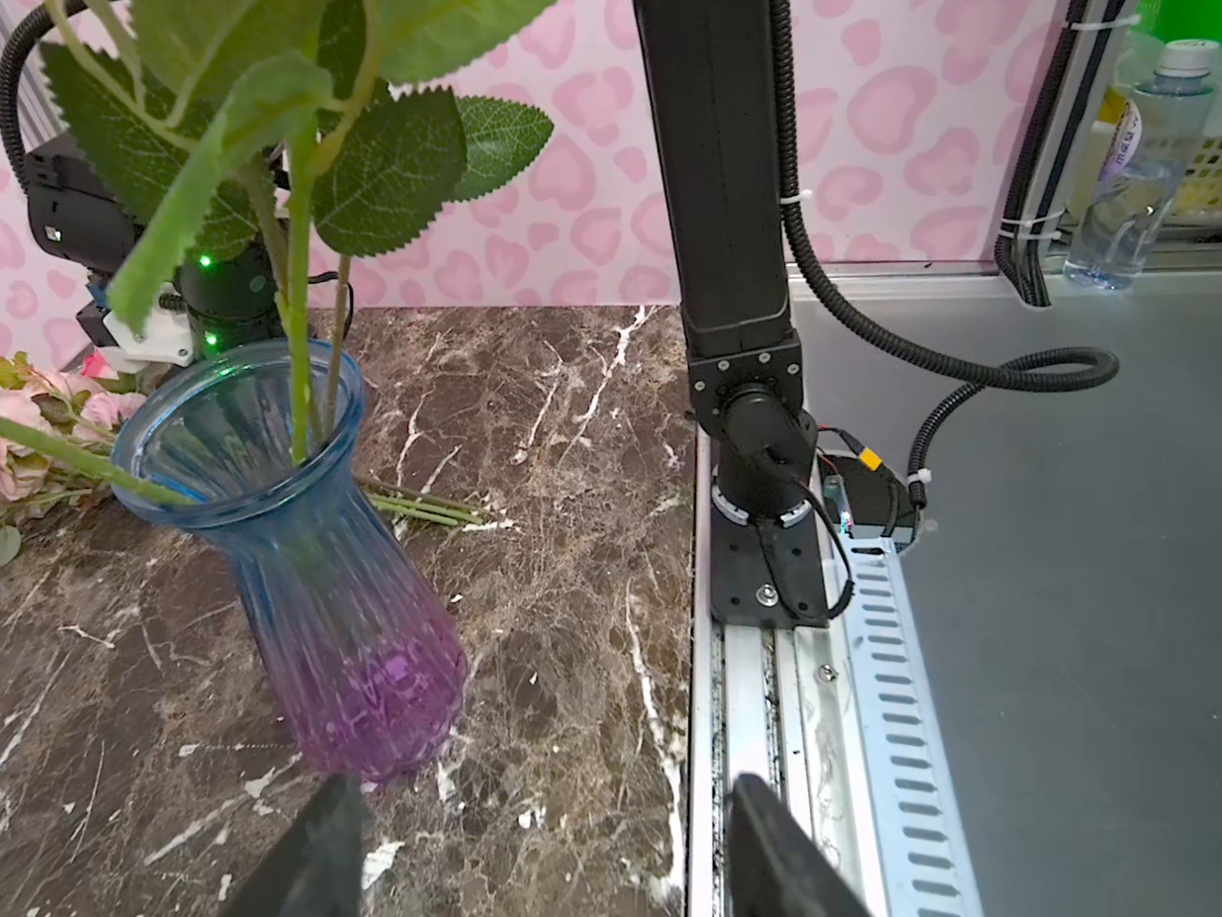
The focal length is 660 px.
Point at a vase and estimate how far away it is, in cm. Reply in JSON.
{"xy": [356, 636], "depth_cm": 31.0}
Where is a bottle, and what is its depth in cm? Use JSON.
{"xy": [1167, 108], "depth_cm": 51.5}
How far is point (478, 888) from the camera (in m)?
0.334
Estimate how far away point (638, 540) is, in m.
0.476
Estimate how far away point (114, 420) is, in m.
0.597
